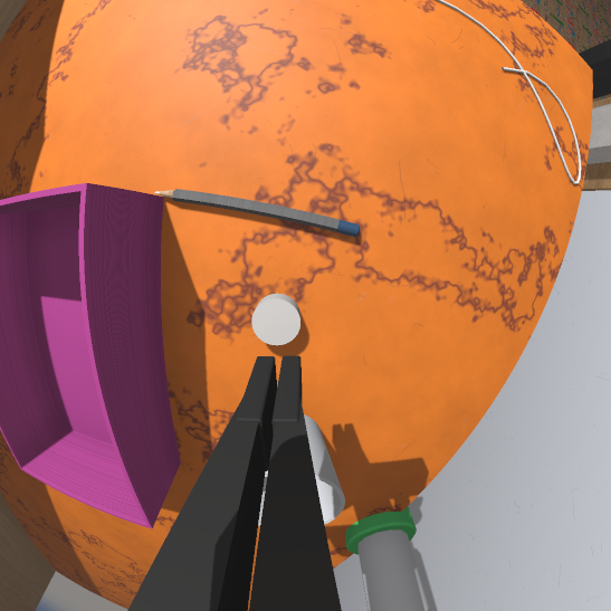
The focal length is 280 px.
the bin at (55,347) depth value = 19.9 centimeters
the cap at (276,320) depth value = 18.3 centimeters
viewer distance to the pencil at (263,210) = 17.2 centimeters
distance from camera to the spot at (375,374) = 21.3 centimeters
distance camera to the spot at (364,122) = 16.5 centimeters
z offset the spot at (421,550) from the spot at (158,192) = 28.1 centimeters
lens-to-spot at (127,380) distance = 14.9 centimeters
